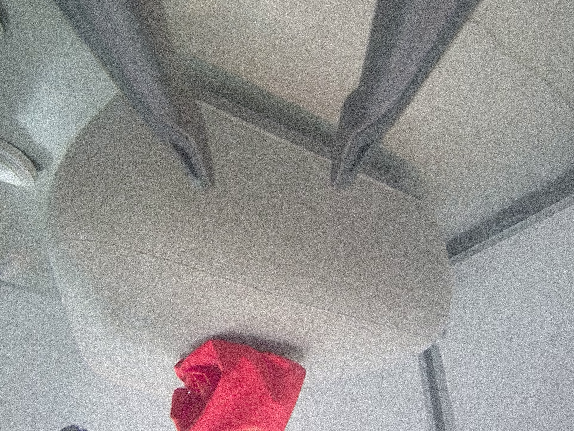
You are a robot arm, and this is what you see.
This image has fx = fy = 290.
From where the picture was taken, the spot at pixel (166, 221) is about 11 inches away.
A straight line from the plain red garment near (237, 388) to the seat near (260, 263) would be 6 inches long.
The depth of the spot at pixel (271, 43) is 17 inches.
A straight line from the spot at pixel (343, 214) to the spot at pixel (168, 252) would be 9 inches long.
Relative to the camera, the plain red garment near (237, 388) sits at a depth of 12 inches.
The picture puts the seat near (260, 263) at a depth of 12 inches.
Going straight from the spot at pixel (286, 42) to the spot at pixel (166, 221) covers 12 inches.
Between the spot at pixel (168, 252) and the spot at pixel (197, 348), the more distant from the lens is the spot at pixel (197, 348).
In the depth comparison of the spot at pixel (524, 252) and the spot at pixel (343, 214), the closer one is the spot at pixel (343, 214).
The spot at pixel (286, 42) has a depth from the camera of 17 inches.
